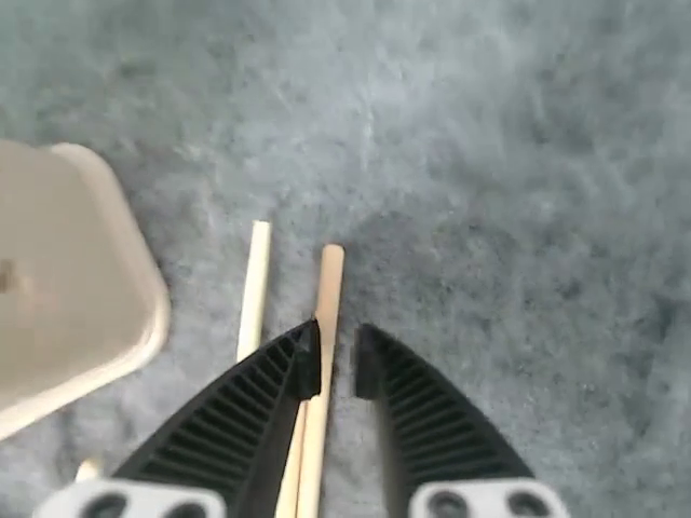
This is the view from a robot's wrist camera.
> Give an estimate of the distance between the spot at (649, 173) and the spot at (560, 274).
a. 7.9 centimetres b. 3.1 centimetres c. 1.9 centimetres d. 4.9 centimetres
b
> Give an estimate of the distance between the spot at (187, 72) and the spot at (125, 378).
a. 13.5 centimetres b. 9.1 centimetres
b
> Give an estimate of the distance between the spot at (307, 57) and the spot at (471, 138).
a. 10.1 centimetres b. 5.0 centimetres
b
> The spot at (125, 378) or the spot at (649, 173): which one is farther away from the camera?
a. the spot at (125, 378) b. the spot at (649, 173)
a
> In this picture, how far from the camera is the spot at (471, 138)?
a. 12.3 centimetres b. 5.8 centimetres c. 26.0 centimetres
a
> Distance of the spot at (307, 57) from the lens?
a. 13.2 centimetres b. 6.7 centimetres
a
